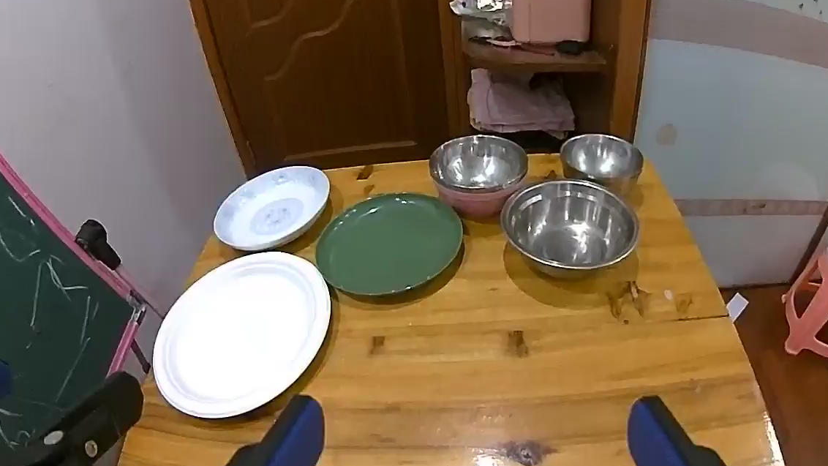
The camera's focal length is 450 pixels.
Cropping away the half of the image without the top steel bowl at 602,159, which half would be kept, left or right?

right

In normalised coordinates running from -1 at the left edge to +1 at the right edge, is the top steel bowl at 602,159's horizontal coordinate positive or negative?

positive

